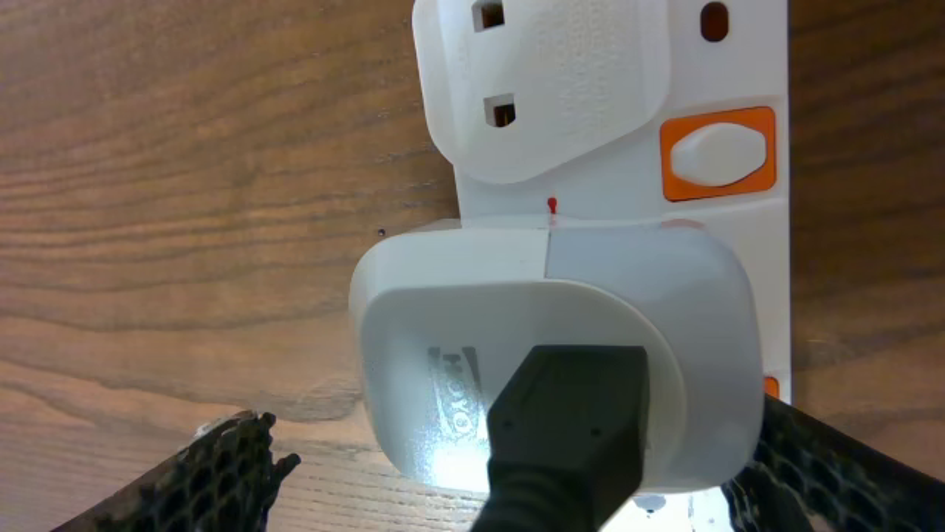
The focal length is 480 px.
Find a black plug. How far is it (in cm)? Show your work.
Position in the image: (569, 408)
Opposite edges: (489, 434), (644, 446)
Apparent size = √((644 − 489)² + (446 − 434)²) = 155 px
True size ≈ 1.6 cm
Depth = focal length × true size ÷ apparent size = 480 × 1.6 ÷ 155 = 5.0 cm
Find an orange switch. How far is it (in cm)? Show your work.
Position in the image: (756, 118)
Opposite edges: (661, 160), (774, 147)
Apparent size = √((774 − 661)² + (160 − 147)²) = 114 px
True size ≈ 2.1 cm
Depth = focal length × true size ÷ apparent size = 480 × 2.1 ÷ 114 = 8.8 cm
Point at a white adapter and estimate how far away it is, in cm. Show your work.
Position in the image: (606, 102)
Opposite edges: (377, 246), (787, 246)
Apparent size = 787 − 377 = 410 px
True size ≈ 7.8 cm
Depth = focal length × true size ÷ apparent size = 480 × 7.8 ÷ 410 = 9.1 cm
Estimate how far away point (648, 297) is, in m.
0.066
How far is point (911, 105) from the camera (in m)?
0.098
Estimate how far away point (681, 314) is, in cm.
6.6
